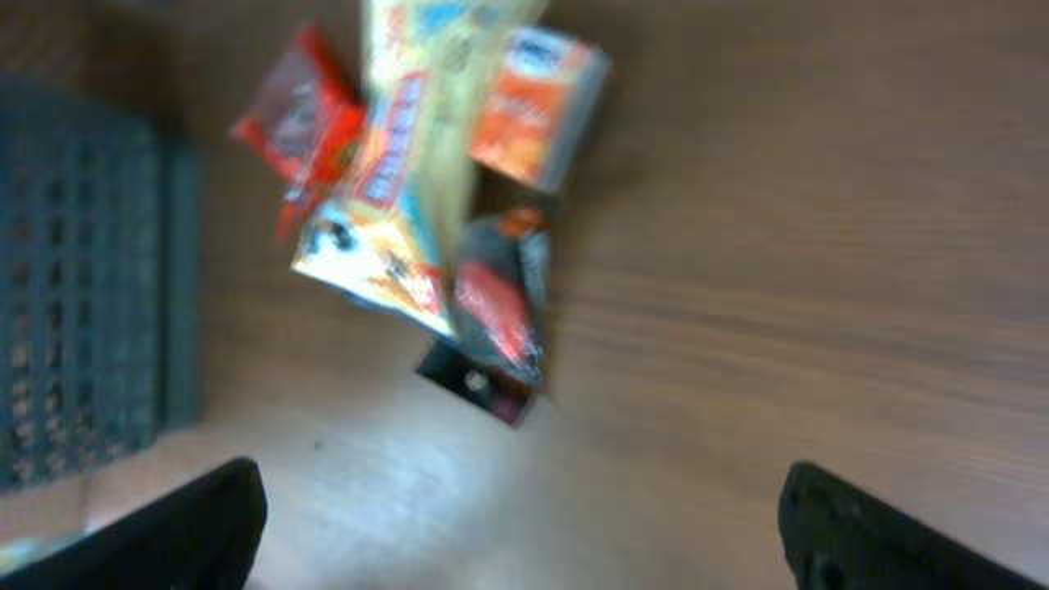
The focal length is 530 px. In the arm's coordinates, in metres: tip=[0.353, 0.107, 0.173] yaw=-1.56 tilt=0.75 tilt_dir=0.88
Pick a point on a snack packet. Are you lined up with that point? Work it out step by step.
Snack packet: at (554, 68)
Where the gripper would land if lowered vertically: (753, 380)
Gap right in the picture ≈ -0.085 m
Gap up in the picture ≈ 0.155 m
Picture right, in the arm's axes = (cos(yaw), sin(yaw)) = (cos(-1.56), sin(-1.56)) = (0.011, -1.000)
Picture up, in the arm's axes = (-sin(yaw), cos(yaw)) = (1.000, 0.011)
Move = gap right × picture right + gap up × picture up = -0.085 × (0.011, -1.000) + 0.155 × (1.000, 0.011) = (0.154, 0.087) m
New position = tip + move = (0.353, 0.107) + (0.154, 0.087) = (0.507, 0.194) m
Distance to move = √(0.154² + 0.087²) = 0.177 m
Lined up (within 0.02 m)? 0.177 ≥ 0.02, so no
